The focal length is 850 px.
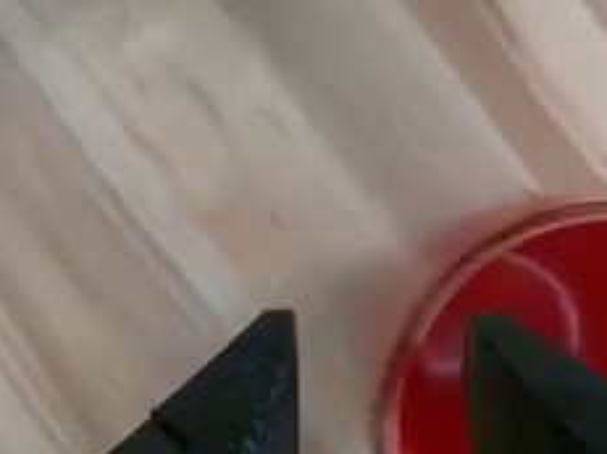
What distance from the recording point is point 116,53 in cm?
25.5

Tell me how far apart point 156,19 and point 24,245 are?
3.11 inches

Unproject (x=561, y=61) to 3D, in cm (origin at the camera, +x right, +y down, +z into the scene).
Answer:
(7.8, -5.1, 25.9)

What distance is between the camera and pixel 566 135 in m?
0.26

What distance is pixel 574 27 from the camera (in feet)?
0.85

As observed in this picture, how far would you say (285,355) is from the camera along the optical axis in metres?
0.09

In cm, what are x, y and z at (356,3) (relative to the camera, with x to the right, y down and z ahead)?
(1.6, -6.7, 25.6)

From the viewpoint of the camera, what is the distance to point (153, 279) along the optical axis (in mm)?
261

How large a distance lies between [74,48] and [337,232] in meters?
0.10

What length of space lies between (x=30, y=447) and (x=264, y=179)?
109 millimetres

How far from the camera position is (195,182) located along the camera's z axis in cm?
25.9

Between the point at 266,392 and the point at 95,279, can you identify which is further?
the point at 95,279

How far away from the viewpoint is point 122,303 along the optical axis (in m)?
0.26

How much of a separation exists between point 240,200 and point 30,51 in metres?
0.08

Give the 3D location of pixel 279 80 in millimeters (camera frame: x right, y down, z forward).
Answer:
(-7, -44, 257)

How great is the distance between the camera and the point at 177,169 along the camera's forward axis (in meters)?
0.26

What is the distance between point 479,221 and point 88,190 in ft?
0.39

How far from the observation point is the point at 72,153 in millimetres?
257

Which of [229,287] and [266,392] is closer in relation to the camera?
[266,392]

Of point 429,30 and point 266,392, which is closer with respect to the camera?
point 266,392
